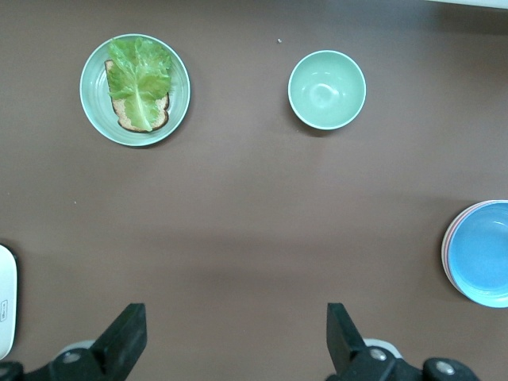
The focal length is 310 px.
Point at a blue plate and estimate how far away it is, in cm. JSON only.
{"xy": [479, 244], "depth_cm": 58.3}
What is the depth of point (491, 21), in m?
0.567
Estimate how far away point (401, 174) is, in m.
0.585
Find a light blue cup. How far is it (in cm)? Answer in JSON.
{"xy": [327, 87], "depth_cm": 56.0}
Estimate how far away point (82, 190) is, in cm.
58.6
